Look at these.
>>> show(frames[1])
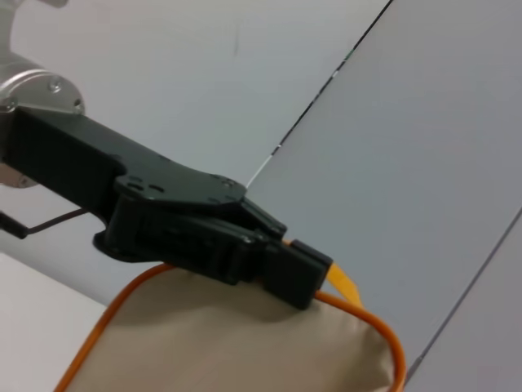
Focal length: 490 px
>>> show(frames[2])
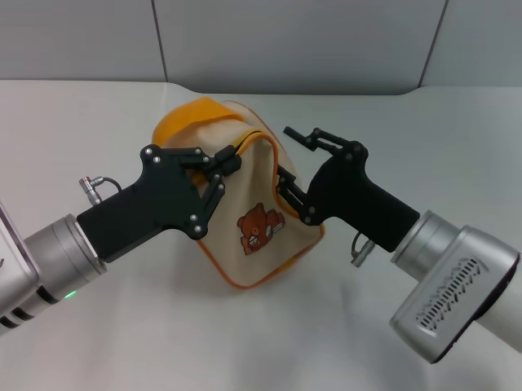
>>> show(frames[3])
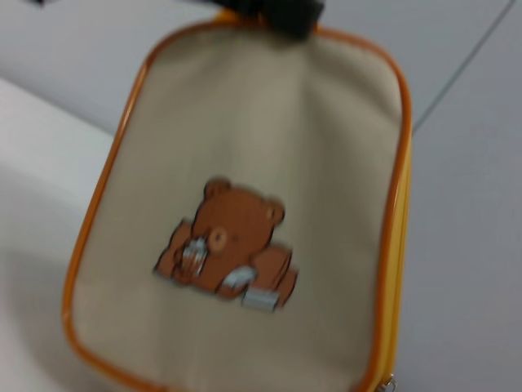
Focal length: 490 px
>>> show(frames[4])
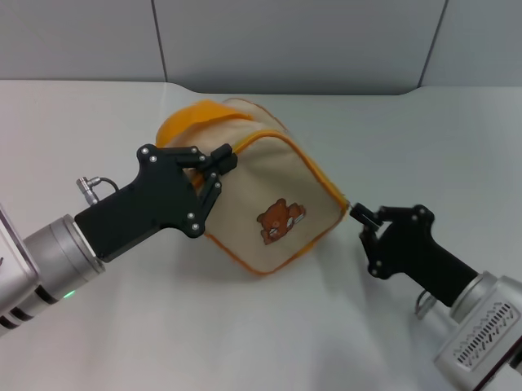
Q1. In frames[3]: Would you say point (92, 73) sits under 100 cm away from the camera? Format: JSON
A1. {"value": true}

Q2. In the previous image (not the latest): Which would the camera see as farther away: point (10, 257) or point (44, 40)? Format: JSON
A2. {"value": "point (44, 40)"}

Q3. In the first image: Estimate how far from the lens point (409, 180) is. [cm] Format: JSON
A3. {"value_cm": 61.8}

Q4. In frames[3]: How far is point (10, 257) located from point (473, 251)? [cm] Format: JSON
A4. {"value_cm": 47.2}

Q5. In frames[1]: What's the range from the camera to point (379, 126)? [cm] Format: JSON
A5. {"value_cm": 69.3}

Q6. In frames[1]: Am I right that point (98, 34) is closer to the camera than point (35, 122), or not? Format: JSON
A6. {"value": false}

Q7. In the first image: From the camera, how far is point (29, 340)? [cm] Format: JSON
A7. {"value_cm": 49.1}

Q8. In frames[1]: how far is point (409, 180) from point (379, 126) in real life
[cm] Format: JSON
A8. {"value_cm": 11.0}

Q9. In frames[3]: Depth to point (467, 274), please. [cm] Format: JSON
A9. {"value_cm": 58.8}

